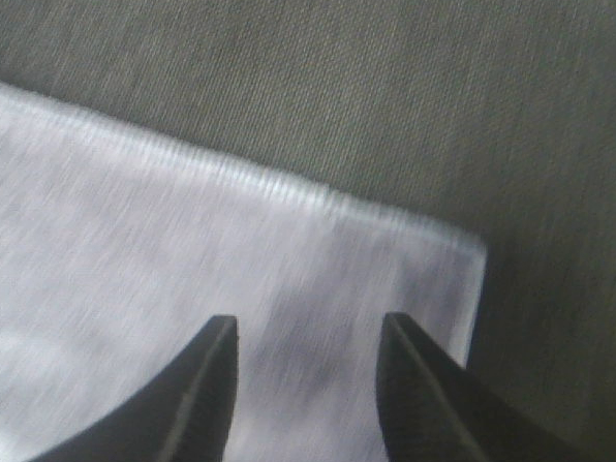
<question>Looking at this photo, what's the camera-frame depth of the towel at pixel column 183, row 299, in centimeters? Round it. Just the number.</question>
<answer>15</answer>
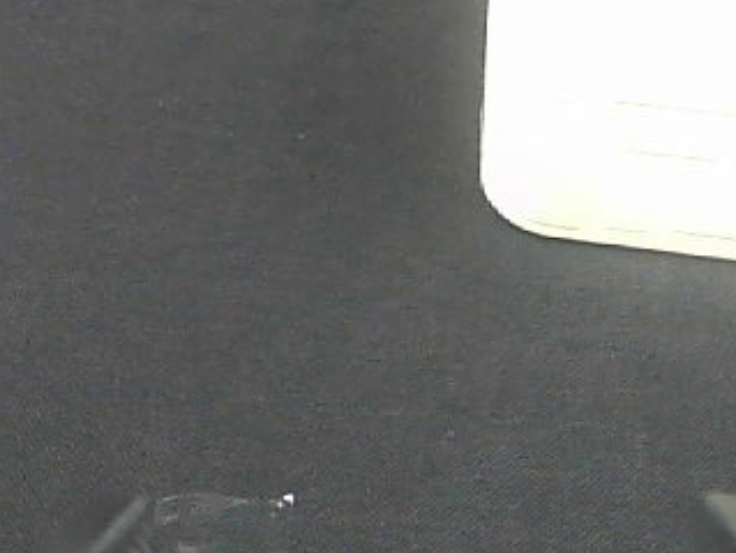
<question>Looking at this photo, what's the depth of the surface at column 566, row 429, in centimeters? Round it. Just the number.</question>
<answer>42</answer>
